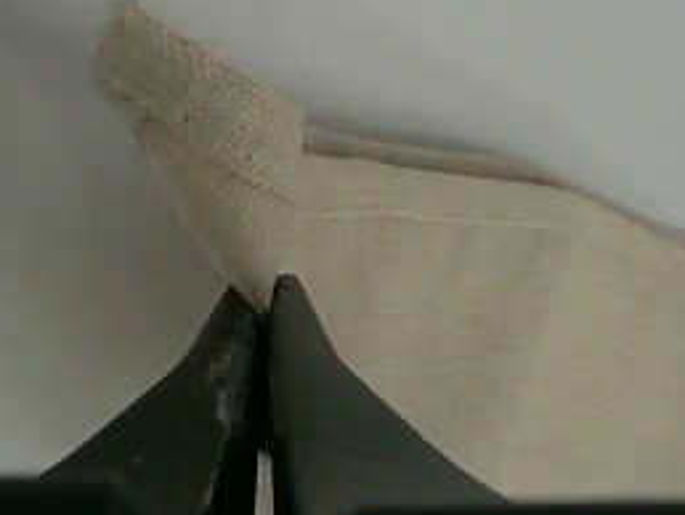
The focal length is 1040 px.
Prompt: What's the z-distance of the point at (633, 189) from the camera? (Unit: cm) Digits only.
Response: 29.7

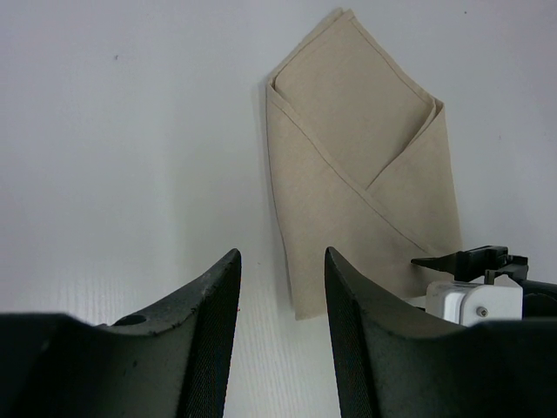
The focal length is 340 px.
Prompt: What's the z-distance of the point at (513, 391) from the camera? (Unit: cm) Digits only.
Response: 3.2

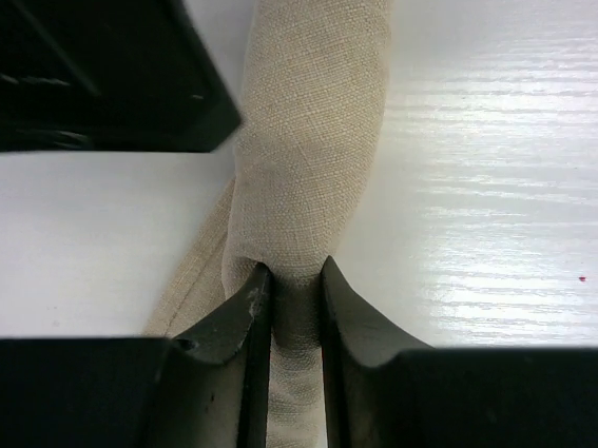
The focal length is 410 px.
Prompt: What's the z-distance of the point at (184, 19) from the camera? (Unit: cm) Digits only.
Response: 7.6

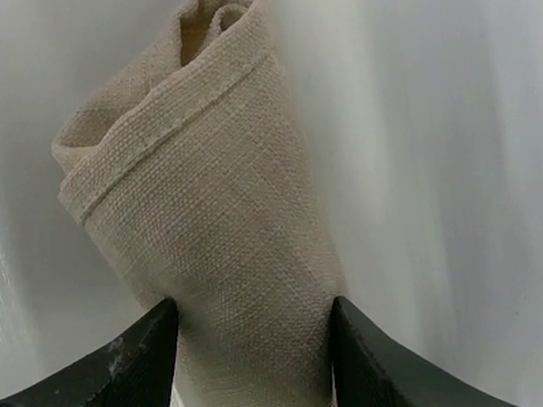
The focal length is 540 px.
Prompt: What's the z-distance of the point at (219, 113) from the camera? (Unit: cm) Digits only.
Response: 12.6

